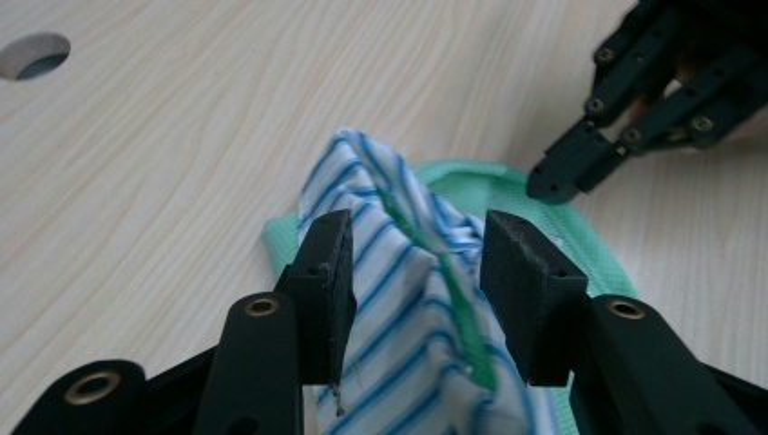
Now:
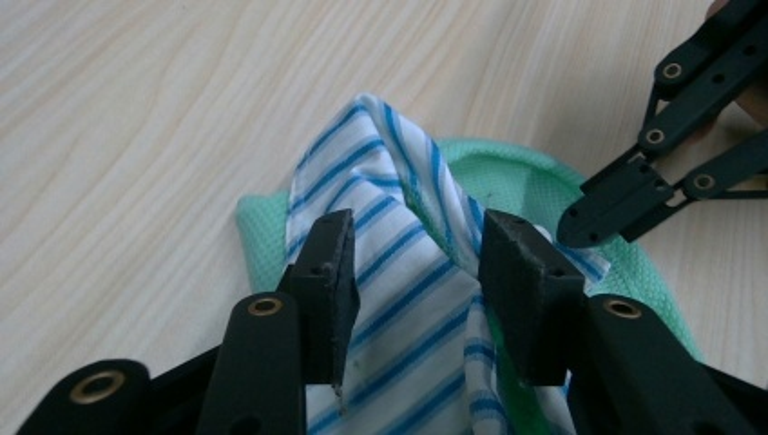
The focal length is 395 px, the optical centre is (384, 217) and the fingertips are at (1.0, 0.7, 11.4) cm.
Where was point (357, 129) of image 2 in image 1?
[340, 155]
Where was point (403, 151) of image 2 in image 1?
[378, 167]
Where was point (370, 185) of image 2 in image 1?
[353, 197]
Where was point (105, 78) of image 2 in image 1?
[160, 134]
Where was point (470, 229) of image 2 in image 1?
[435, 221]
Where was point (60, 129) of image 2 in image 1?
[128, 176]
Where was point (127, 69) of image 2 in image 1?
[176, 126]
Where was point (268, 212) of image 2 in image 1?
[285, 229]
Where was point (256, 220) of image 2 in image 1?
[275, 235]
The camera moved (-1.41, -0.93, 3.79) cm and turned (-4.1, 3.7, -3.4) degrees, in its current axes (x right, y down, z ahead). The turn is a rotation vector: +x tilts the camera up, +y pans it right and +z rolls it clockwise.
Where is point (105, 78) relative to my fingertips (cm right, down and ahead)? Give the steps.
Match in image 1: (160, 134)
Lens distortion: small
Corrected for the turn = (160, 134) rotated by (4.1, -3.7, 3.4) degrees = (127, 85)
Disparity in x = 127 - 105 = 22 px
Pixels from centre = 127 - 384 = -257 px
Depth = (focal length * move right - pixels from centre * move ahead) / disparity = (395 * (-1.41) - (-257) * 3.79) / 22 = (-556.95 - (-974.03)) / 22 = 417.08 / 22 = 19.0 cm
Right of the camera ~ -13.6 cm
Down from the camera ~ -6.8 cm
Offset = (right, down, depth) - fingertips = (-13.6, -6.8, 19.0) - (1.0, 0.7, 11.4) = (-14.6, -7.5, 7.6) cm
If I closed now, would that point be between the fingertips? no
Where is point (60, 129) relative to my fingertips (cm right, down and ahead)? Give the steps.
Match in image 1: (128, 176)
Lens distortion: small
Corrected for the turn = (128, 176) rotated by (4.1, -3.7, 3.4) degrees = (91, 128)
Disparity in x = 91 - 60 = 31 px
Pixels from centre = 91 - 384 = -293 px
Depth = (focal length * move right - pixels from centre * move ahead) / disparity = (395 * (-1.41) - (-293) * 3.79) / 31 = (-556.95 - (-1110.47)) / 31 = 553.52 / 31 = 17.9 cm
Right of the camera ~ -14.9 cm
Down from the camera ~ -4.0 cm
Offset = (right, down, depth) - fingertips = (-14.9, -4.0, 17.9) - (1.0, 0.7, 11.4) = (-15.9, -4.7, 6.5) cm
If I closed now, would that point be between the fingertips? no
